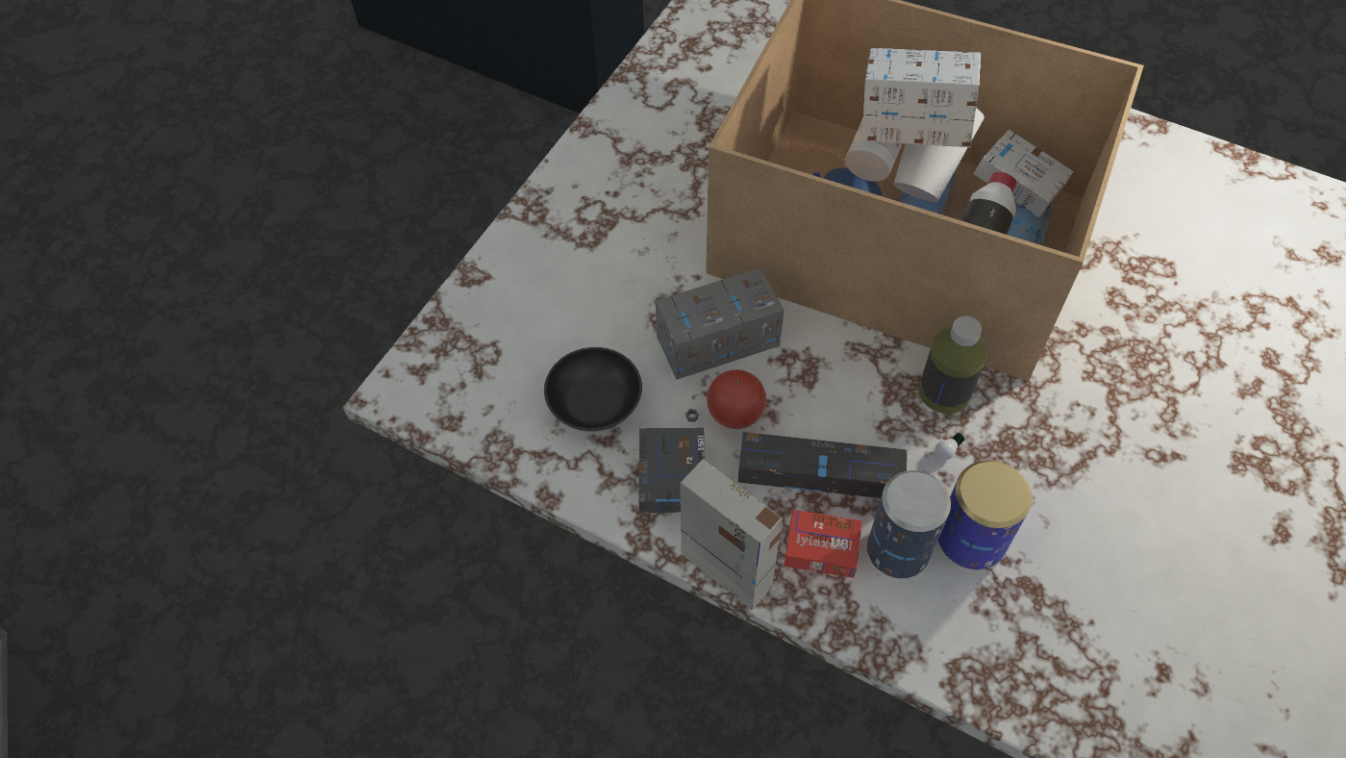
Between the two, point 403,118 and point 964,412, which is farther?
point 403,118

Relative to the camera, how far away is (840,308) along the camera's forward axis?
138.1 centimetres

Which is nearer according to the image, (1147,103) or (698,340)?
(698,340)

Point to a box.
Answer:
(1026, 170)

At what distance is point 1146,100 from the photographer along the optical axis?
2.717 meters

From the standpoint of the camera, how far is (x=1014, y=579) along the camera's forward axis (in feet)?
3.995

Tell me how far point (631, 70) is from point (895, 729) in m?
1.142

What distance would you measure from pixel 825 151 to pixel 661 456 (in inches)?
20.12

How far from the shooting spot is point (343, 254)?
2.501 meters

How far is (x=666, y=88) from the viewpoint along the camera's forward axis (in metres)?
1.605

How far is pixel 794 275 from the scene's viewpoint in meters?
1.367

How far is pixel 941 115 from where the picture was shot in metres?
1.287

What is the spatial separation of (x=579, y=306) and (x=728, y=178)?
0.255m

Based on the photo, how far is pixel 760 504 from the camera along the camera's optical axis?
1.084 metres

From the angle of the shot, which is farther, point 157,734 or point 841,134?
point 157,734

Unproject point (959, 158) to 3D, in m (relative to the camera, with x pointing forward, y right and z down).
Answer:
(1.378, 0.335, -0.259)

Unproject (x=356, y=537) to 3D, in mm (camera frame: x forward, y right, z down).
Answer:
(2148, -579, 289)

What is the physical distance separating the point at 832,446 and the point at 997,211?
12.82 inches
